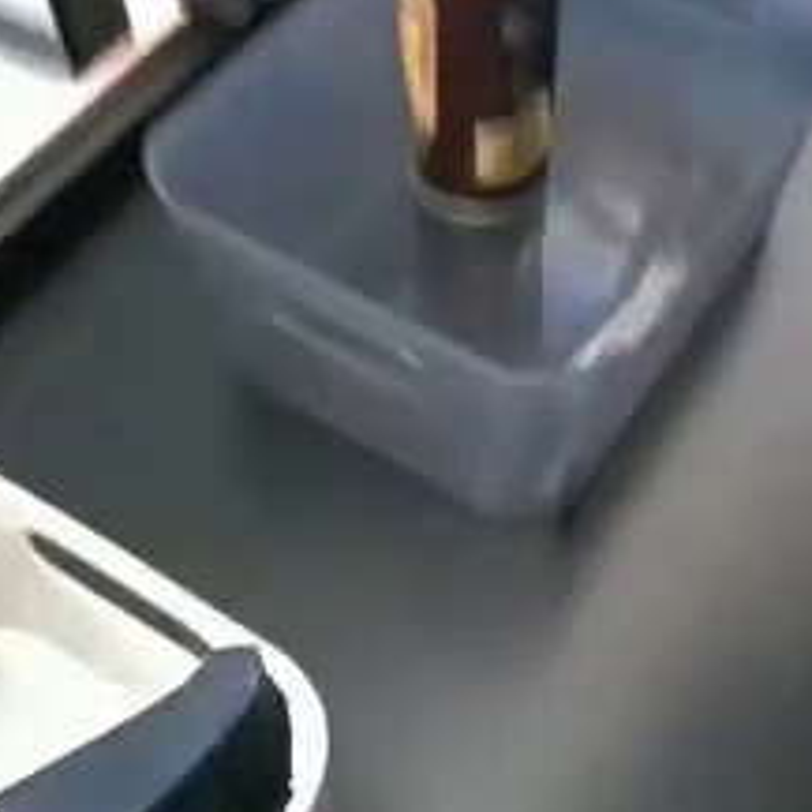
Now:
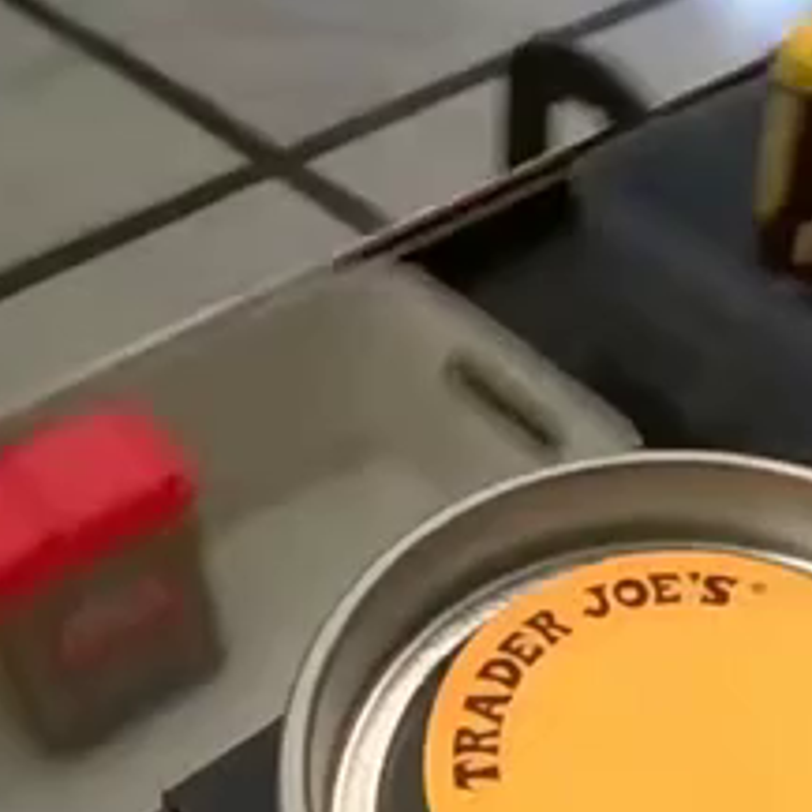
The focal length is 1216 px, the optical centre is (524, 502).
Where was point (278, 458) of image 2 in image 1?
out of view
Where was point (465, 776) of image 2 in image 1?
moved
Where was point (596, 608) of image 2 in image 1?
moved
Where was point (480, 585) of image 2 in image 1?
moved
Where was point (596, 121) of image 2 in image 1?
[172, 5]
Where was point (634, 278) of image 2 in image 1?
[265, 305]
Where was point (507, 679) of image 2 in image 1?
moved
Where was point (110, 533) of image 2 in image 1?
out of view
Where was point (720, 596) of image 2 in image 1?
moved
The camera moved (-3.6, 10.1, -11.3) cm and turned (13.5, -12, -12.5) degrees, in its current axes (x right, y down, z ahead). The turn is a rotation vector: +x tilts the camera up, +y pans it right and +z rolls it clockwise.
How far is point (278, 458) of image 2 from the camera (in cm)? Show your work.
Match in image 1: out of view, so can't triangulate
Depth by eye ≈ 42.5 cm
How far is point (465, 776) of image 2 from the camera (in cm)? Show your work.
Match in image 1: it moved, so can't triangulate
Depth by eye ≈ 5.9 cm
